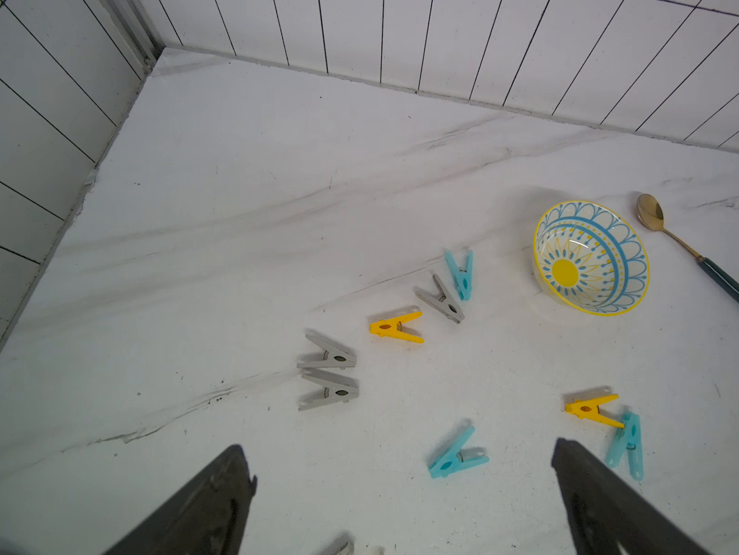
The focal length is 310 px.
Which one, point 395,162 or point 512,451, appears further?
point 395,162

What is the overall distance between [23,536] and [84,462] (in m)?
0.055

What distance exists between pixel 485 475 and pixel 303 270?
0.259m

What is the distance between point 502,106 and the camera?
0.457m

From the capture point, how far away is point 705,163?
409 mm

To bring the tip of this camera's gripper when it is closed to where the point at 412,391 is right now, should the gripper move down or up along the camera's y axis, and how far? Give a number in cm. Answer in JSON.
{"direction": "down", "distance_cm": 5.4}

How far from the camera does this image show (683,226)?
373 mm

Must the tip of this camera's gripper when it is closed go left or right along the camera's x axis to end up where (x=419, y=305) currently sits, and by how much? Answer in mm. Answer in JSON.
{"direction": "right", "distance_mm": 48}

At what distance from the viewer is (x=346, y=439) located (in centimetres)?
28.9

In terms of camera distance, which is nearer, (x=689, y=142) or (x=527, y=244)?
(x=527, y=244)

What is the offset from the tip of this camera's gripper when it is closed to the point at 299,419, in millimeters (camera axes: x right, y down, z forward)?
(-71, 73, 199)

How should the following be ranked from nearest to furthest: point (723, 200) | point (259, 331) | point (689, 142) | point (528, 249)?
point (259, 331), point (528, 249), point (723, 200), point (689, 142)

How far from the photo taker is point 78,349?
313 mm

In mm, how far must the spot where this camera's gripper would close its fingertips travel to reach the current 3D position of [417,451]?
219

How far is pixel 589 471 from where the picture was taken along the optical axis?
74mm

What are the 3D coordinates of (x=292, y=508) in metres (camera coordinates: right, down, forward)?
(-0.065, 0.185, 0.270)

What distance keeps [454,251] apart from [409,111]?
20.1 cm

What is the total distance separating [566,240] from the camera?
0.345 metres

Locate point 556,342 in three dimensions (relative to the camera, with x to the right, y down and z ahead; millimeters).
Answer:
(203, 65, 321)

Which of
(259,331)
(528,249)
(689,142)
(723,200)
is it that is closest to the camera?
(259,331)

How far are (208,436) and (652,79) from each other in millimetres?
651

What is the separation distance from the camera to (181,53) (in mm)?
446

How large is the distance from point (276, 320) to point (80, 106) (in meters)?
0.354

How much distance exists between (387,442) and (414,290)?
144mm

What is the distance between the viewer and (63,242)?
0.351 m

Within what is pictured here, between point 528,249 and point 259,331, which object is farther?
point 528,249

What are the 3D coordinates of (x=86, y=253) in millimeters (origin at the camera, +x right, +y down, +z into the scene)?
(-292, -23, 346)
